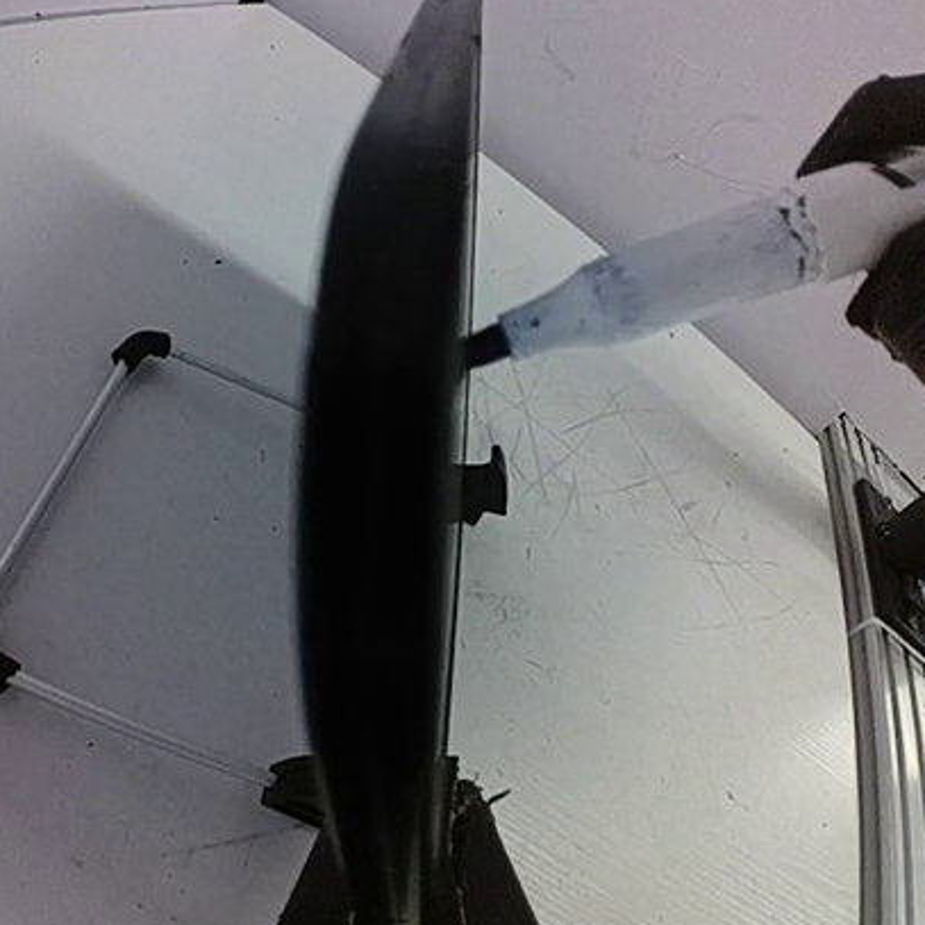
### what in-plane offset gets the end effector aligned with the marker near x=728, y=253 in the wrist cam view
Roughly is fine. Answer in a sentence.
Correction is 3 centimetres to the right and 7 centimetres up.

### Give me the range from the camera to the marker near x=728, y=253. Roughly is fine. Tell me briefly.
Close to 6 centimetres.

